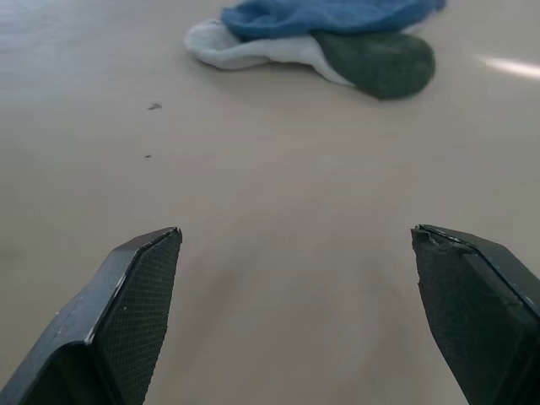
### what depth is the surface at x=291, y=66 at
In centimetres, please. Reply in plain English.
The surface at x=291, y=66 sits 26.3 cm from the camera.

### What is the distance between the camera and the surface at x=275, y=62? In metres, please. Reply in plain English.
The surface at x=275, y=62 sits 0.265 m from the camera.

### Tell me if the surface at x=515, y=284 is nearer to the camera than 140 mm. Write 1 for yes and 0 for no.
1

